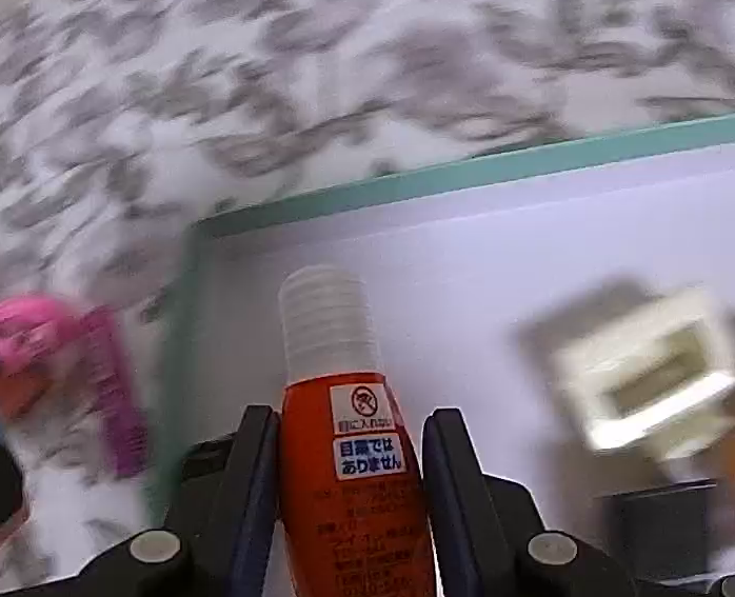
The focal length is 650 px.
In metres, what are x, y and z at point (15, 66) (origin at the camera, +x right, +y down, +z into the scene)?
(-0.277, -0.179, 0.432)

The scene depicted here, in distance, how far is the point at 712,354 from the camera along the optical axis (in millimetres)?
174

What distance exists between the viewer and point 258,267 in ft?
0.884

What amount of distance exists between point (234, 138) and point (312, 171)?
0.178 ft

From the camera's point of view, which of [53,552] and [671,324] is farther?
[53,552]

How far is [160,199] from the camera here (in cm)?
30.9

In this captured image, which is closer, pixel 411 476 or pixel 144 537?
pixel 144 537

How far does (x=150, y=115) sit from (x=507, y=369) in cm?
24.2

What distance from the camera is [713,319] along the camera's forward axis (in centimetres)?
17.5

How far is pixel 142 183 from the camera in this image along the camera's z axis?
31.7 centimetres

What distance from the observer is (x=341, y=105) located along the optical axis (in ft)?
0.978

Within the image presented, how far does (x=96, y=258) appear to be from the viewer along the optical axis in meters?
0.308

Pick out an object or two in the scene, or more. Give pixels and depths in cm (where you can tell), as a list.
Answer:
- black plug (658, 532): 14.6 cm
- orange glue bottle (354, 526): 10.6 cm
- cream block (641, 377): 18.1 cm
- tray (542, 145)

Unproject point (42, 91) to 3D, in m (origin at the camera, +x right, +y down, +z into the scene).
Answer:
(-0.229, -0.144, 0.399)

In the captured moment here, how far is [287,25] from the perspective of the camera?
13.31 inches

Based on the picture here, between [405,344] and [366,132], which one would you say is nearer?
[405,344]

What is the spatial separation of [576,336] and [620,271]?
3.0cm

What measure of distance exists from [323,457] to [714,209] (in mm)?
186
